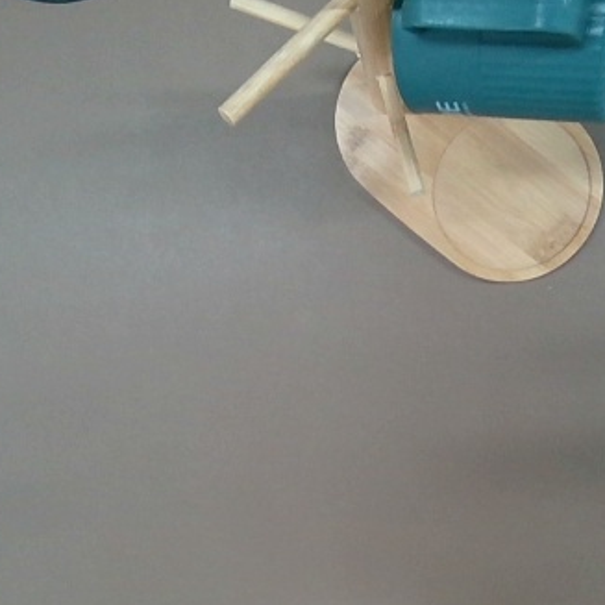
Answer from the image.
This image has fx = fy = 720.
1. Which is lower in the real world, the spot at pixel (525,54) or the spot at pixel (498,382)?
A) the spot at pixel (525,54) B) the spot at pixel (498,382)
B)
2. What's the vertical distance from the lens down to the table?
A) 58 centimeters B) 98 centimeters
A)
